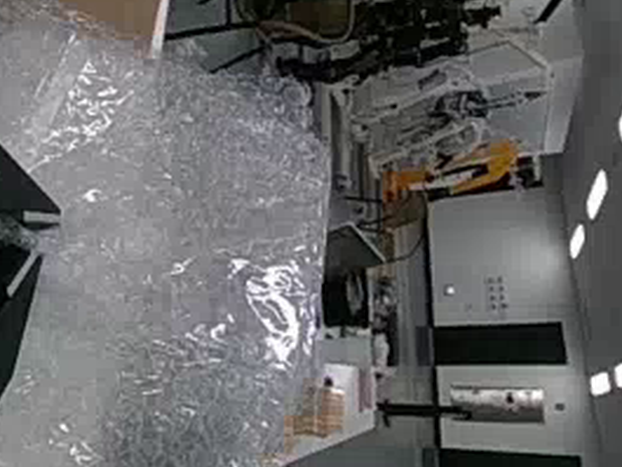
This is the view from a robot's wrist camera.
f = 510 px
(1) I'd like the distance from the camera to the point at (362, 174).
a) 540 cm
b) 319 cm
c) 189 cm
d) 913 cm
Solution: a) 540 cm
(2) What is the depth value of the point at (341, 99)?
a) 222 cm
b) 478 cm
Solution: b) 478 cm
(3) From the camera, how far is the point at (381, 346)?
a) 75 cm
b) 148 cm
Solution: b) 148 cm
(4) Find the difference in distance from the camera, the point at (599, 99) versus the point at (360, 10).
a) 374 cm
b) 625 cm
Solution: a) 374 cm
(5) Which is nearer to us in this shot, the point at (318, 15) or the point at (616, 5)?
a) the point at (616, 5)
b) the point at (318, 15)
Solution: b) the point at (318, 15)
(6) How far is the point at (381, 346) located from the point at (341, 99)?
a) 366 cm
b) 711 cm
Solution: a) 366 cm
